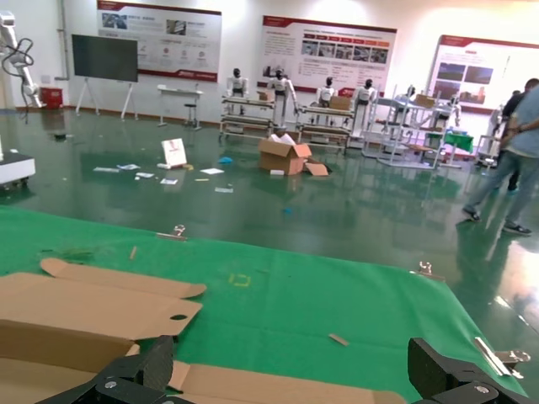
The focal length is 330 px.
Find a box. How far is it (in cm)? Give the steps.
Pixel: (278, 156)
Opposite edges: (260, 154), (304, 160)
Apparent span = sqrt((304 - 260)**2 + (160 - 154)**2) = 44 px
Physical span ~ 59.1 cm
Distance = focal length * physical span / apparent span = 330 * 59.1 / 44 = 443.2 cm
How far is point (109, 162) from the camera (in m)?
4.005
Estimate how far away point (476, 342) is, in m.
0.537
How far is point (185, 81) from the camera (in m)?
6.044
